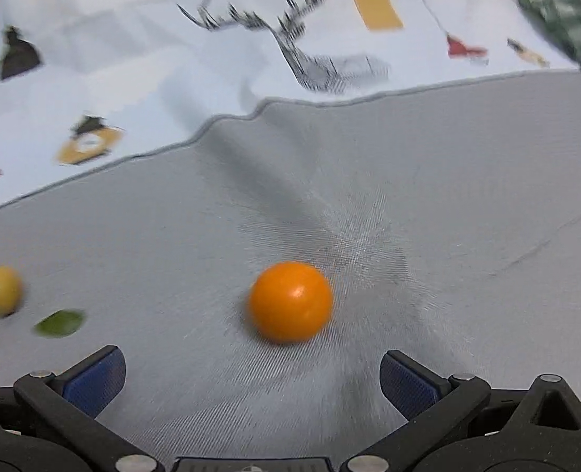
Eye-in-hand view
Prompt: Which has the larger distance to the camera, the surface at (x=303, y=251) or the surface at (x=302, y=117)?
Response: the surface at (x=302, y=117)

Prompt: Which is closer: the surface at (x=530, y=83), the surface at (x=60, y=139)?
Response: the surface at (x=60, y=139)

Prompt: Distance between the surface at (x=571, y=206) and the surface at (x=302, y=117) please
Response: 0.229m

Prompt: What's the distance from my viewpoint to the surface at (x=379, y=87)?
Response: 0.369m

